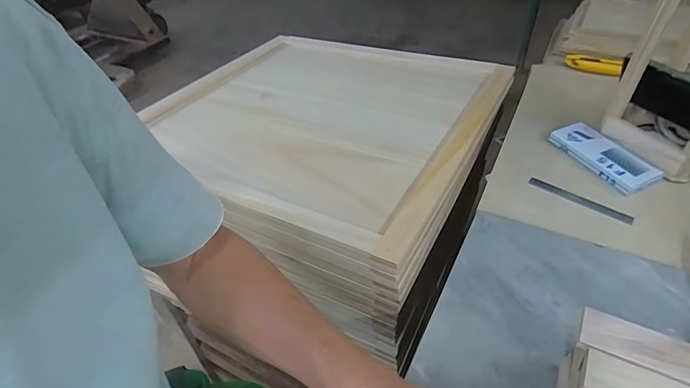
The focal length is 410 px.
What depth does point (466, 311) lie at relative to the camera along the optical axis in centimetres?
37.4

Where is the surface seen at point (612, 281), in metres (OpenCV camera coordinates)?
(0.254, 0.082, 0.386)

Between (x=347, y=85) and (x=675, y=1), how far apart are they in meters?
0.426

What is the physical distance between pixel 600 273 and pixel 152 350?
395 mm

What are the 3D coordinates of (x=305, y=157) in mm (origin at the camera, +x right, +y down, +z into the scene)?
(-49, -46, 509)

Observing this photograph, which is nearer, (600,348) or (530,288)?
(600,348)

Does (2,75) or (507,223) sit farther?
(507,223)

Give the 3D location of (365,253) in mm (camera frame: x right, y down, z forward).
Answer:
(19, 55, 377)

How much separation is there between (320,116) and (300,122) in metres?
0.032

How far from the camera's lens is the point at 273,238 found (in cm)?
44.3

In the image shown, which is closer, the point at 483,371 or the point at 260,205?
the point at 483,371

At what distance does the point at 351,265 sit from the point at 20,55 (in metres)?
0.292

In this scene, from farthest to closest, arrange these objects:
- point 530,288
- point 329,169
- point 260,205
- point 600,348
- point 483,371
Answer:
point 329,169 > point 260,205 > point 530,288 > point 483,371 > point 600,348

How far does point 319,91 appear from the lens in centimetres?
67.5

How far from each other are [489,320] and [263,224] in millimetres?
243

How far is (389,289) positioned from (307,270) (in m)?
0.100

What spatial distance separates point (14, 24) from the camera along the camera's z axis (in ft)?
0.665

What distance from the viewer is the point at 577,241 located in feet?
1.398

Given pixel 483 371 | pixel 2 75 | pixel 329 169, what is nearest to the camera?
pixel 2 75

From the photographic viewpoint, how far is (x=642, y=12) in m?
0.745

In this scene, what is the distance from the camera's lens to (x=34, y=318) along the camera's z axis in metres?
0.186

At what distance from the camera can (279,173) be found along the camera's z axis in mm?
488

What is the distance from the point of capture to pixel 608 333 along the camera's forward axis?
26.2 cm
